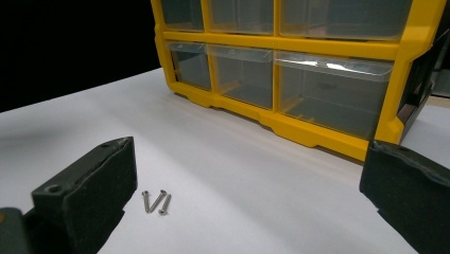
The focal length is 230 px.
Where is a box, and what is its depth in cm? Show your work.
Location: (361, 19)
Edges: (281, 20), (405, 20)
Size in pixels = 405 - 281 = 124 px
Actual size ≈ 10.9 cm
Depth = focal length * actual size / size in pixels = 230 * 10.9 / 124 = 20.2 cm
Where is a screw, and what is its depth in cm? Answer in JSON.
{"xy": [162, 212], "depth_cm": 20.9}
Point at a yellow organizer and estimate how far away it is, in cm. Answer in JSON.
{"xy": [251, 61], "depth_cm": 30.2}
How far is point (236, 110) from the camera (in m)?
0.350
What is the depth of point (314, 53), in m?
0.228
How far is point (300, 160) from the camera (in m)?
0.253
